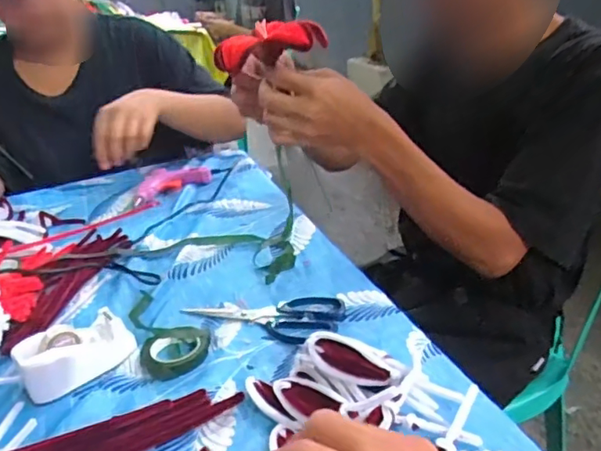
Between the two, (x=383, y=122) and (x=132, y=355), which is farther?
(x=383, y=122)

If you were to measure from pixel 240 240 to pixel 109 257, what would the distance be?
17.2 centimetres

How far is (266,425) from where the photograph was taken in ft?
1.47

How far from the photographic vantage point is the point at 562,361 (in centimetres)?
88.4

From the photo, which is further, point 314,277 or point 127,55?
point 127,55

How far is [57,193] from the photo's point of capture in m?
0.99

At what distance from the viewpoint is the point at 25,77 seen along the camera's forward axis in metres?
1.11

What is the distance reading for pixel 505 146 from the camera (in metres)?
0.73

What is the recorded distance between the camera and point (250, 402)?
18.61 inches

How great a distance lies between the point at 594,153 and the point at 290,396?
525mm

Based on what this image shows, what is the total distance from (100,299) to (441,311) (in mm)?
499

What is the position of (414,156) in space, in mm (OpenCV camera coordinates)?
(128, -78, 611)

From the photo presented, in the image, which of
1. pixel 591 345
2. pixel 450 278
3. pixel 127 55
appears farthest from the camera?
pixel 591 345

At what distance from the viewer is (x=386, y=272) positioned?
970 mm

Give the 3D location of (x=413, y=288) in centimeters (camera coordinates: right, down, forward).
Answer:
(18.8, 10.5, 90.6)

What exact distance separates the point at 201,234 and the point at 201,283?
0.12 meters

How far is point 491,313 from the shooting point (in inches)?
31.07

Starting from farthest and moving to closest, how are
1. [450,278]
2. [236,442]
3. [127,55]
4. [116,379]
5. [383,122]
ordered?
1. [127,55]
2. [450,278]
3. [383,122]
4. [116,379]
5. [236,442]

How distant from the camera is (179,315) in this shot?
61.2cm

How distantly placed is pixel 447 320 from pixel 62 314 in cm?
54.2

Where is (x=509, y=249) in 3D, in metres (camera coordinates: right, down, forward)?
(0.251, 0.029, 0.650)

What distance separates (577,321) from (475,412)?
54.8 centimetres

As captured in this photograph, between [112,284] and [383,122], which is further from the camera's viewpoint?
[112,284]
